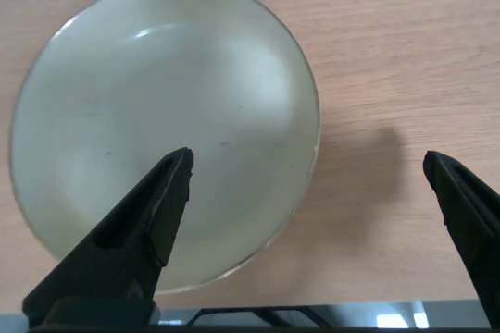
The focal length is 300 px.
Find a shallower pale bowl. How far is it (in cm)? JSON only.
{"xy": [162, 75], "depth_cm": 18.0}
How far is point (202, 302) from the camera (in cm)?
14.4
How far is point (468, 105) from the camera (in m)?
0.158
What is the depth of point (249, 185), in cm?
15.8
